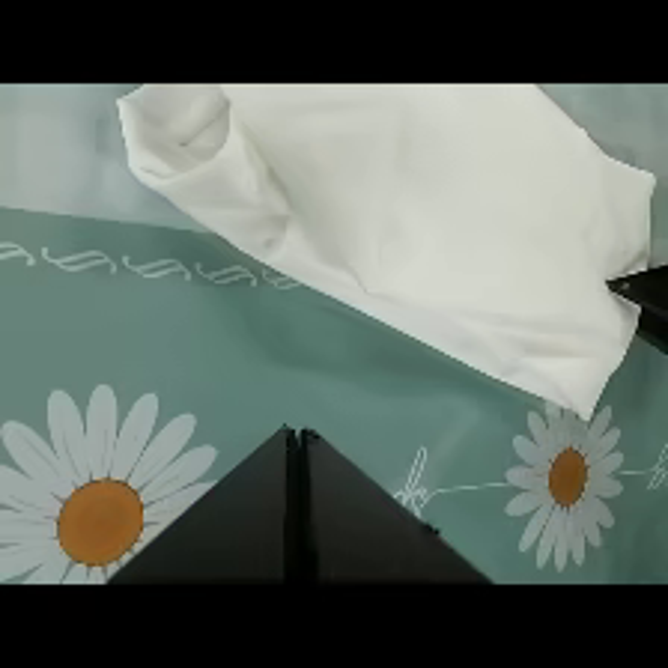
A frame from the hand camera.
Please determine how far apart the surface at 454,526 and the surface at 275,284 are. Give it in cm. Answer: 18.5
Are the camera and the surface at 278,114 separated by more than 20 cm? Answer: yes
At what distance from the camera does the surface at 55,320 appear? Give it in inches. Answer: 11.9
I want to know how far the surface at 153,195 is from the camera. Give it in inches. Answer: 12.7
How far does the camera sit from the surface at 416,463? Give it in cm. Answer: 40.9
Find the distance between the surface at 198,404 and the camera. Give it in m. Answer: 0.337
